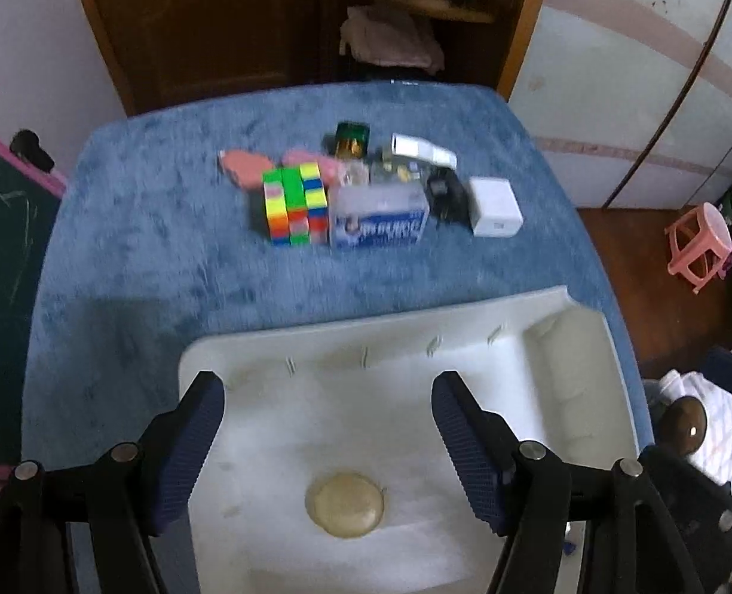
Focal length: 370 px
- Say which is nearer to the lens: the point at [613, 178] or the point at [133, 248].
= point at [133, 248]
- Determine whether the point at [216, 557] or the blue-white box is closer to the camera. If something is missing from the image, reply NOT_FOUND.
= point at [216, 557]
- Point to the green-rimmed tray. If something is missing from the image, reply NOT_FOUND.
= NOT_FOUND
